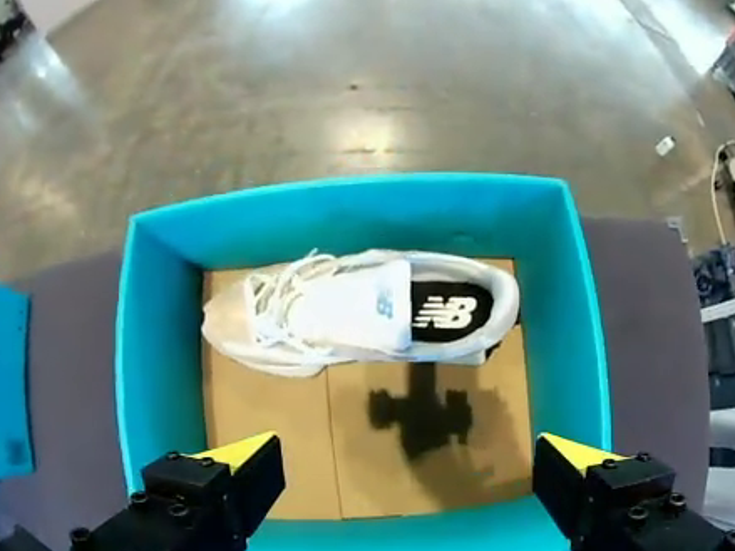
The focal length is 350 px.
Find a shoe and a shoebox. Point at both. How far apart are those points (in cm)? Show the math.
Shoe: pixel (322, 310), depth ≈ 25.7 cm
Shoebox: pixel (429, 506), depth ≈ 32.5 cm
Gap in the image plane ≈ 22.0 cm
Depth gap = 32.5 - 25.7 = 6.8 cm
Distance = √(gap in the image plane² + depth gap²) = √(22.0² + 6.8²) = 23.0 cm
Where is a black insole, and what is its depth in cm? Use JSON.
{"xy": [451, 310], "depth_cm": 32.2}
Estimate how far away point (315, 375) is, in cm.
34.2
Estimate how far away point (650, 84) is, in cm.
162.4
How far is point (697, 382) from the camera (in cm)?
38.2
